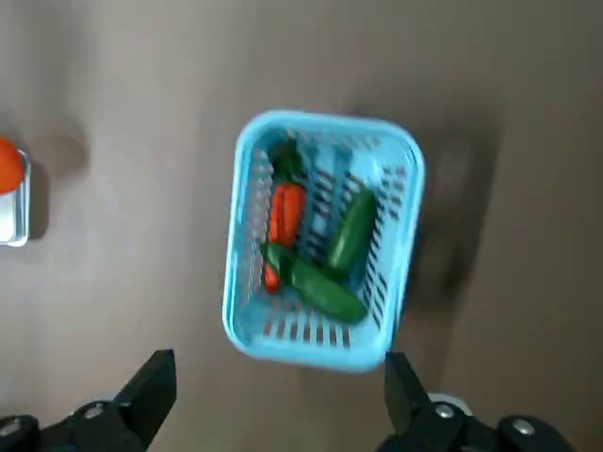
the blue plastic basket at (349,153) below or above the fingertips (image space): above
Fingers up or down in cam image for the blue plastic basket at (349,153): up
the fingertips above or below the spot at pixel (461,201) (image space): below
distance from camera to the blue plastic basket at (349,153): 52.7 centimetres
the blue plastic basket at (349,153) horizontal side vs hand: right
